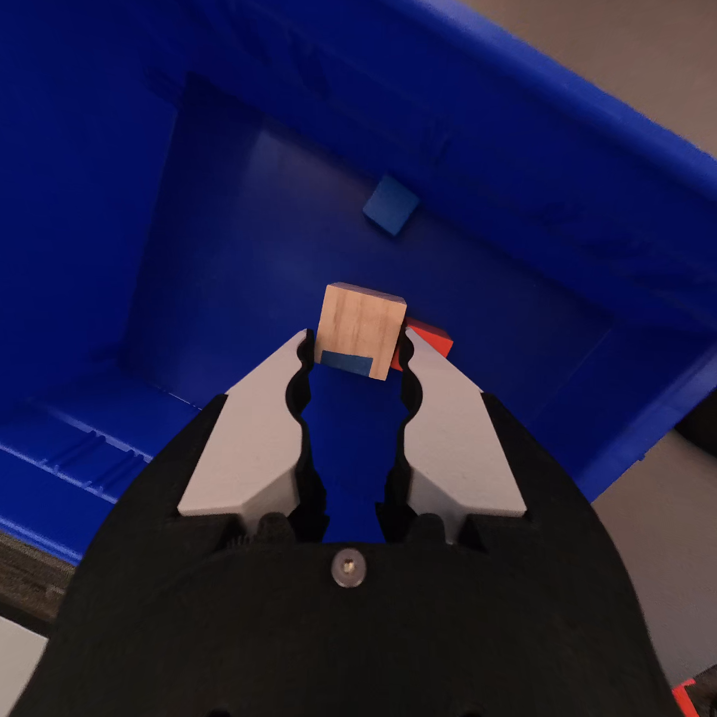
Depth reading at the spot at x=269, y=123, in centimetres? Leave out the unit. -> 15.6
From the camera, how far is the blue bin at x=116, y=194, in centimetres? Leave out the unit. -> 15.1
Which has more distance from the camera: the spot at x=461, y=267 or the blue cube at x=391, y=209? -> spot at x=461, y=267
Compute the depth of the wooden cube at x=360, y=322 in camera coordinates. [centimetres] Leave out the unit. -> 14.2
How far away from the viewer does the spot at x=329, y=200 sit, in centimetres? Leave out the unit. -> 16.4
